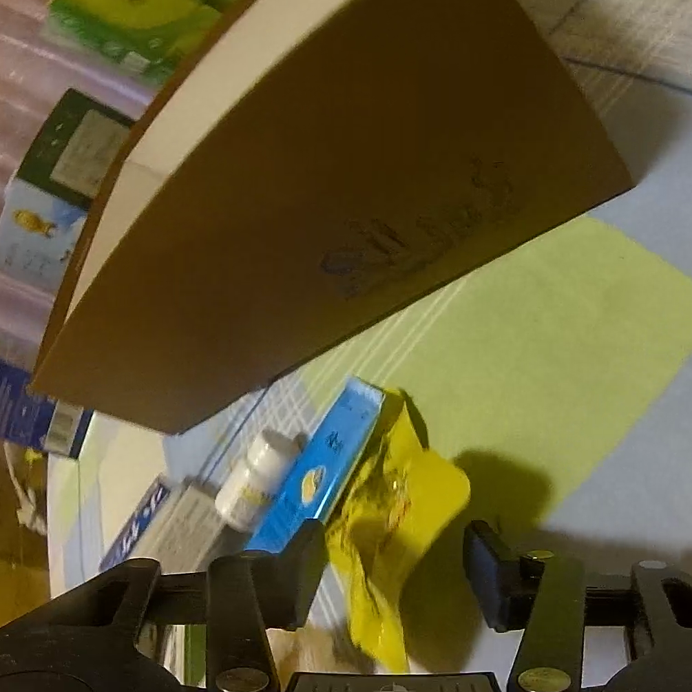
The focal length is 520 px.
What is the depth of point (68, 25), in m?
0.29
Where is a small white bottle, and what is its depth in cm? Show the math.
Location: (254, 480)
Endpoints: (234, 465), (277, 493)
Span in the image = √((277 - 234)² + (493 - 465)²) = 51 px
Real span ≈ 2.5 cm
Distance = focal length · real span / span in the image = 520 · 2.5 / 51 = 25.5 cm
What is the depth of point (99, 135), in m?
0.41
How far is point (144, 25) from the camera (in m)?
0.33
